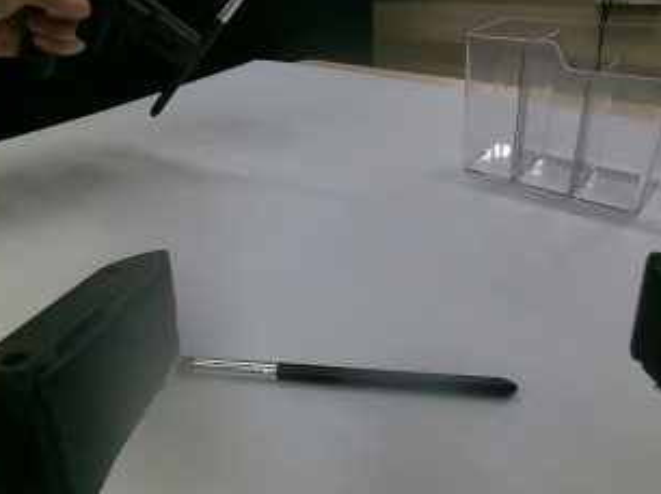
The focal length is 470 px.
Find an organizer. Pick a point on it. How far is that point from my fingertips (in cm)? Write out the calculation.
Where the fingertips would meet: pixel (397, 261), depth: about 11.2 cm
Organizer: pixel (575, 85), depth: about 27.9 cm
Forward = object depth - fingertip depth = 27.9 - 11.2 = 16.7 cm
Right of the fingertips: about 12.0 cm
Down from the fingertips: about -9.6 cm
Straight-line distance = sqrt(forward^2 + right^2 + down^2) = sqrt(16.7^2 + 12.0^2 + (-9.6)^2) = 22.7 cm
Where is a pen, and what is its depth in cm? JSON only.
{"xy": [420, 380], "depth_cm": 20.1}
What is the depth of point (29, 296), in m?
0.277
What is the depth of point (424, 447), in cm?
17.9
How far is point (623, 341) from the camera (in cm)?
21.2
